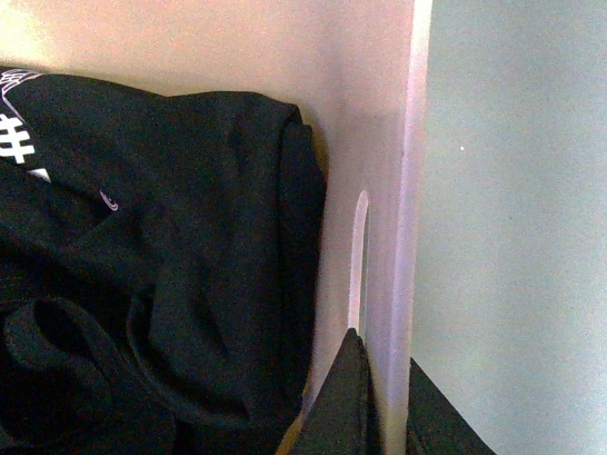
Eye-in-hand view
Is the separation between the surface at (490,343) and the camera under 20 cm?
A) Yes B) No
B
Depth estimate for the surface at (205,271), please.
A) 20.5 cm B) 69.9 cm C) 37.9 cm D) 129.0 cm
A
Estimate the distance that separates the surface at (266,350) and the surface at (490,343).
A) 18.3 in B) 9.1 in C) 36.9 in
B
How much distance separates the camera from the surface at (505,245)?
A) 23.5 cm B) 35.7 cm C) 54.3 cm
B
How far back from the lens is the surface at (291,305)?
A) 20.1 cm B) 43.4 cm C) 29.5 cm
A
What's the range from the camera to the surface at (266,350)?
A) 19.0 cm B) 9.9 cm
A
